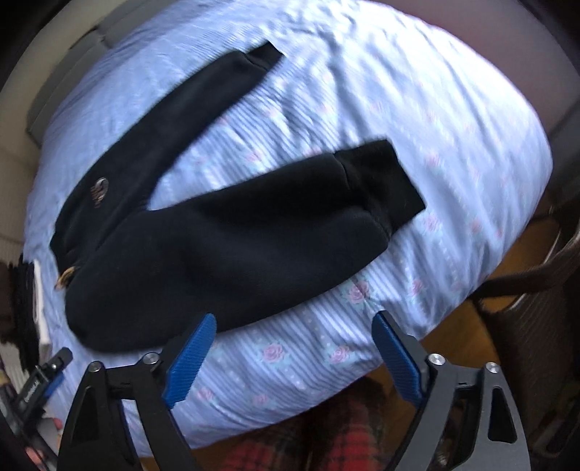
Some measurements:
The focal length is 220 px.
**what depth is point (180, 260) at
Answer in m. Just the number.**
0.193

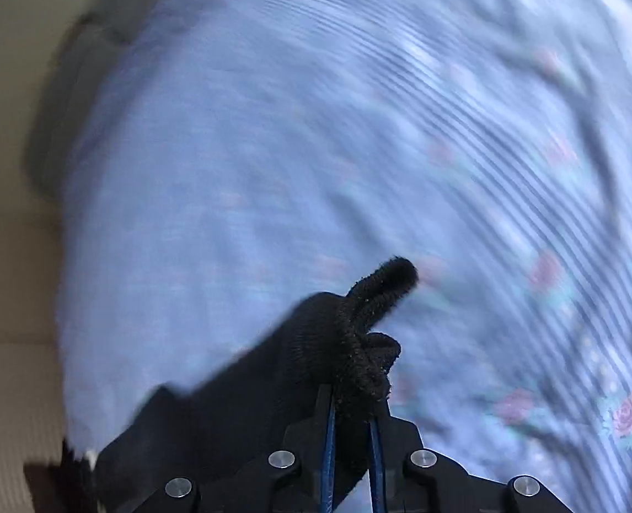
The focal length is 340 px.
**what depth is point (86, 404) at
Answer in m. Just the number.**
0.615

